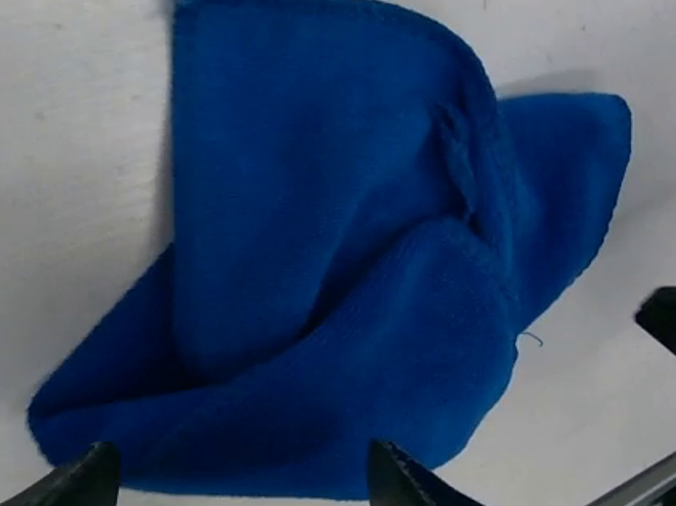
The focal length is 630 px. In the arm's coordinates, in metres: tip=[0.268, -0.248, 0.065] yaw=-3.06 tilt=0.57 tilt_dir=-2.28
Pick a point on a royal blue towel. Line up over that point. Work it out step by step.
Royal blue towel: pixel (381, 219)
Going straight down, the gripper lands at: (208, 397)
Offset right in the image ~ 0.059 m
Offset up in the image ~ 0.040 m
Image right, in the arm's axes = (cos(yaw), sin(yaw)) = (cos(-3.06), sin(-3.06)) = (-0.997, -0.082)
Image up, in the arm's axes = (-sin(yaw), cos(yaw)) = (0.082, -0.997)
Move = offset right * image right + offset up * image up = 0.059 * (-0.997, -0.082) + 0.040 * (0.082, -0.997) = (-0.056, -0.045) m
New position = tip + move = (0.268, -0.248) + (-0.056, -0.045) = (0.212, -0.293) m
Length of the move = sqrt((-0.056)**2 + (-0.045)**2) = 0.072 m
Lined up to begin with (within 0.02 m)? 0.072 >= 0.02, so no
